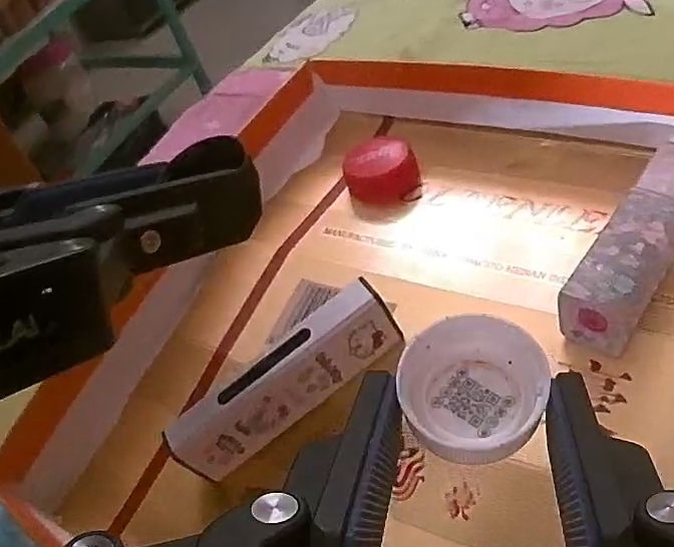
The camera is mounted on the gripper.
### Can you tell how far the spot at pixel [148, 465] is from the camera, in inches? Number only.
8.0

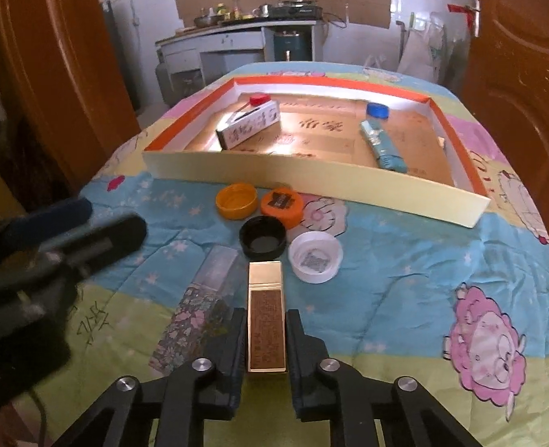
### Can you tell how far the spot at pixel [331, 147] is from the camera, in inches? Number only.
9.2

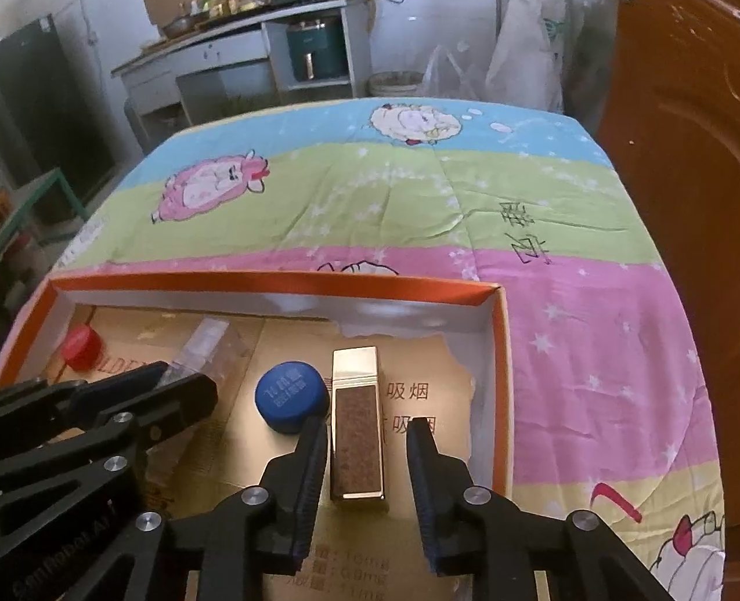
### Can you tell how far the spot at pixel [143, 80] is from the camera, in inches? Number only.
48.7

